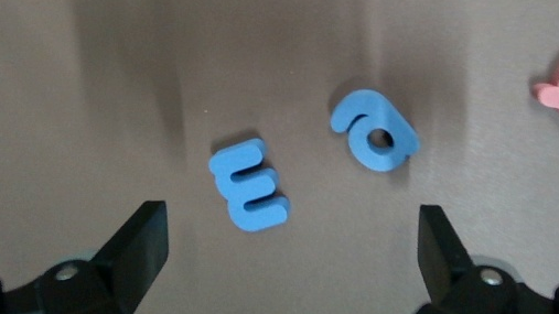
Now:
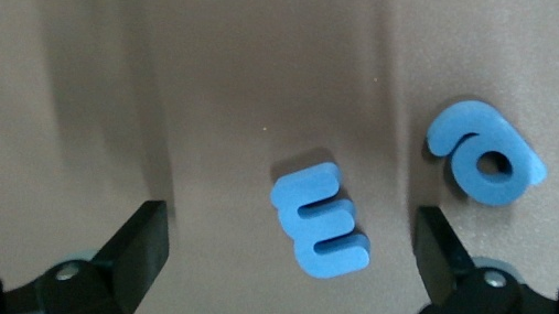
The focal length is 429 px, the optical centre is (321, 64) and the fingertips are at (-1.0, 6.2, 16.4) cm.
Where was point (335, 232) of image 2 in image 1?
[260, 194]
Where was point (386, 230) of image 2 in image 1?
[302, 192]
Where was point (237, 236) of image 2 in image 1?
[184, 198]
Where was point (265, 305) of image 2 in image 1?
[206, 254]
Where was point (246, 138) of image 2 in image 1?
[192, 118]
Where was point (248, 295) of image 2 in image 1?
[195, 242]
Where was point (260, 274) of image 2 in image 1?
[203, 229]
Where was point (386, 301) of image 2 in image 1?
[303, 250]
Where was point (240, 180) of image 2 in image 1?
[187, 152]
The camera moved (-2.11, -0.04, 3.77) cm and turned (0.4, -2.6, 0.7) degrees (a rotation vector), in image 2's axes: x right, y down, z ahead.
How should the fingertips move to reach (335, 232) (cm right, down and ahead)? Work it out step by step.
In image 1: (260, 194)
Lens distortion: small
Corrected for the turn = (260, 194) rotated by (-0.4, 2.6, -0.7) degrees = (281, 197)
Disparity in x = 281 − 335 = -54 px
Pixels from centre = 281 − 321 = -40 px
Depth = (focal length × move right − pixels from centre × move ahead) / disparity = (429 × (-2.11) − (-40) × 3.77) / (-54) = (-905.19 − (-150.8)) / (-54) = -754.39 / (-54) = 14.0 cm
Right of the camera = (x − centre x) × depth / focal length = (335 − 321) × 14.0 / 429 = 0.5 cm
Down from the camera = (y − centre y) × depth / focal length = (232 − 64) × 14.0 / 429 = 5.5 cm
Offset = (right, down, depth) − fingertips = (0.5, 5.5, 14.0) − (-1.0, 6.2, 16.4) = (1.5, -0.7, -2.4) cm
Would closing now pinch that exact spot? yes
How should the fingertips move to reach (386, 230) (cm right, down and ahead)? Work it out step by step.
In image 1: (302, 192)
Lens distortion: small
Corrected for the turn = (302, 192) rotated by (-0.4, 2.6, -0.7) degrees = (323, 195)
Disparity in x = 323 − 386 = -63 px
Pixels from centre = 323 − 321 = 2 px
Depth = (focal length × move right − pixels from centre × move ahead) / disparity = (429 × (-2.11) − 2 × 3.77) / (-63) = (-905.19 − 7.54) / (-63) = -912.73 / (-63) = 14.5 cm
Right of the camera = (x − centre x) × depth / focal length = (386 − 321) × 14.5 / 429 = 2.2 cm
Down from the camera = (y − centre y) × depth / focal length = (230 − 64) × 14.5 / 429 = 5.6 cm
Offset = (right, down, depth) − fingertips = (2.2, 5.6, 14.5) − (-1.0, 6.2, 16.4) = (3.2, -0.6, -1.9) cm
Would closing now pinch that exact spot? maybe
